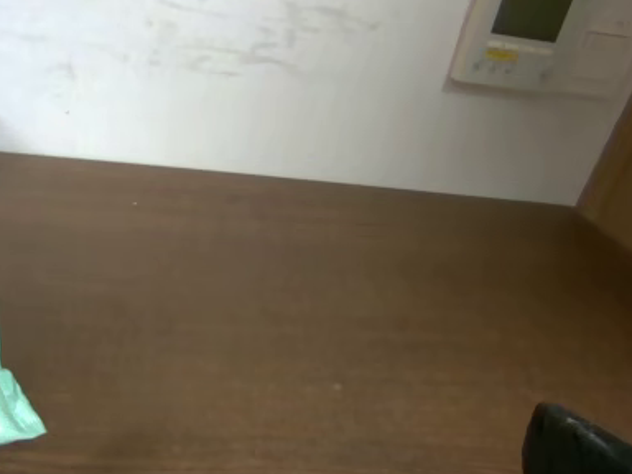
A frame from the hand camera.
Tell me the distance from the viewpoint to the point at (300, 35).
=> I'd say 59 centimeters.
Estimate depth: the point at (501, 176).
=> Estimated at 75 centimeters.
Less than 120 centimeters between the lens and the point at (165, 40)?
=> yep
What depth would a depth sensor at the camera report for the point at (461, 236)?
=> The camera is 62 centimeters from the point at (461, 236).
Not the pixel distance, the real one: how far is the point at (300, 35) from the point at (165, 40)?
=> Roughly 15 centimeters in a straight line.
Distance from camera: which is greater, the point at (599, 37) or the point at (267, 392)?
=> It's the point at (599, 37).
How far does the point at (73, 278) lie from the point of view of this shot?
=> It's roughly 39 centimeters from the lens.
